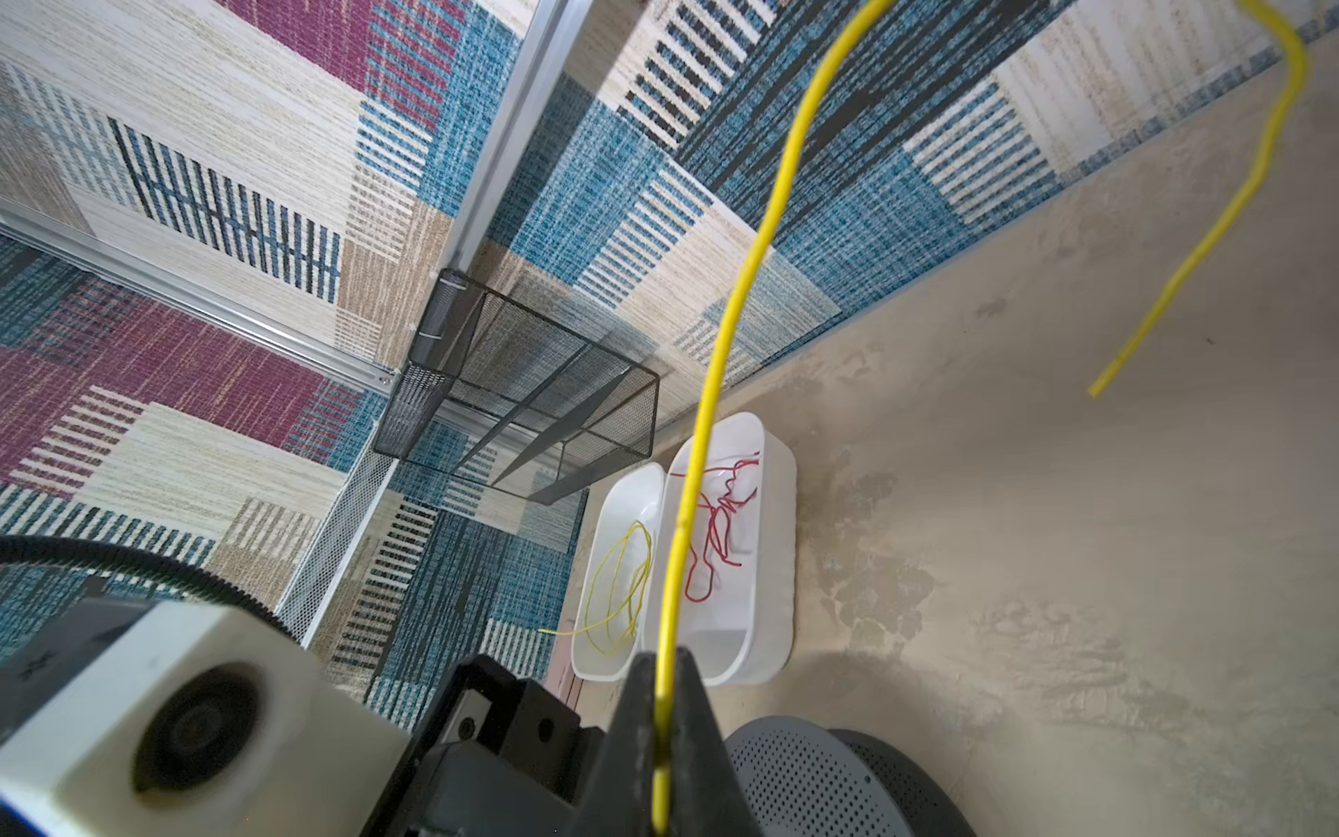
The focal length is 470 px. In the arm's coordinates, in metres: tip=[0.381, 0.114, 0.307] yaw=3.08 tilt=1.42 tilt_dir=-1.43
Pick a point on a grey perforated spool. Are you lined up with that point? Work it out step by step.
Grey perforated spool: pixel (811, 789)
Where the gripper would land if it went straight down: below the picture
Gap right in the picture ≈ -0.141 m
Gap up in the picture ≈ 0.036 m
Picture right, in the arm's axes = (cos(yaw), sin(yaw)) = (cos(3.08), sin(3.08)) = (-0.998, 0.062)
Picture up, in the arm's axes = (-sin(yaw), cos(yaw)) = (-0.062, -0.998)
Move = gap right × picture right + gap up × picture up = -0.141 × (-0.998, 0.062) + 0.036 × (-0.062, -0.998) = (0.138, -0.045) m
Goal = tip + move = (0.381, 0.114) + (0.138, -0.045) = (0.519, 0.069) m
Distance to move = √(0.138² + (-0.045)²) = 0.145 m
Lined up (within 0.02 m)? 0.145 ≥ 0.02, so no
